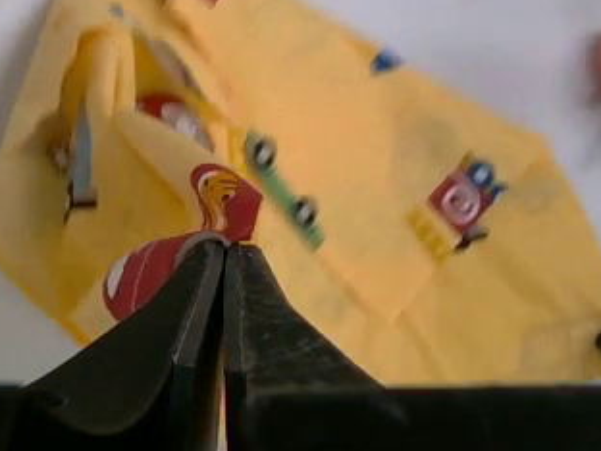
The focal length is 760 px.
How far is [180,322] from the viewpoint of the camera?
101 mm

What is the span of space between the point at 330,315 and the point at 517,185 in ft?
0.57

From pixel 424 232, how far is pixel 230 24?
0.626ft

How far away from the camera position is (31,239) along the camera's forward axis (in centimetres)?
34.6

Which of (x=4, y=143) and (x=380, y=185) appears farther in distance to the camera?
(x=380, y=185)

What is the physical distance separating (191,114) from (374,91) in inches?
6.02

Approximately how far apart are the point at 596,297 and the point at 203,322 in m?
0.46

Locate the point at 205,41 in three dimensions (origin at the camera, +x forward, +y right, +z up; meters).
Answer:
(0.415, -0.054, 0.103)

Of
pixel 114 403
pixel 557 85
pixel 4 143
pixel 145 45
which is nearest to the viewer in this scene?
pixel 114 403

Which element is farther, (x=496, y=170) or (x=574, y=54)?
(x=574, y=54)

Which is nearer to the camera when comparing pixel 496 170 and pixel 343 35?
pixel 343 35

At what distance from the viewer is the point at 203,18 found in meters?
0.41

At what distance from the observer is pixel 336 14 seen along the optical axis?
47.6 centimetres

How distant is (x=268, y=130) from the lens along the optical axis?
1.450 ft

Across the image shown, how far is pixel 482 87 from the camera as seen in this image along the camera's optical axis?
1.787 feet

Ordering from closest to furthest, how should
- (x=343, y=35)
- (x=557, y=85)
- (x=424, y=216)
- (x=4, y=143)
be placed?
1. (x=4, y=143)
2. (x=343, y=35)
3. (x=424, y=216)
4. (x=557, y=85)

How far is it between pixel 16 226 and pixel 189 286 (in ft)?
0.84

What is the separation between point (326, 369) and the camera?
0.281 feet

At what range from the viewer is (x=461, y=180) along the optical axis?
0.52 metres

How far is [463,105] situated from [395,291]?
0.462 ft

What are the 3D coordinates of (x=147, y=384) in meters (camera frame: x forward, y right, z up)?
(0.080, -0.016, -0.017)

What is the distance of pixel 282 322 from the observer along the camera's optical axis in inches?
3.98

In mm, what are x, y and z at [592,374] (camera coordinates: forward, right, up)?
(480, 178, -91)
